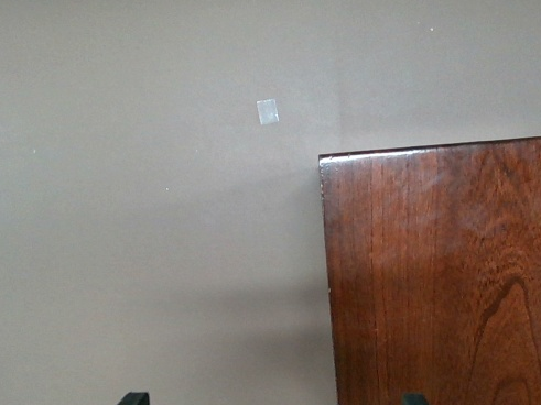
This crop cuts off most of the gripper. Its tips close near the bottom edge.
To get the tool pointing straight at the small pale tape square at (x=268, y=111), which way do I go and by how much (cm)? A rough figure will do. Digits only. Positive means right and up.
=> -3, 20
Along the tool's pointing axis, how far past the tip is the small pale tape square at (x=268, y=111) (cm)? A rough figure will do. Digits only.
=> 40
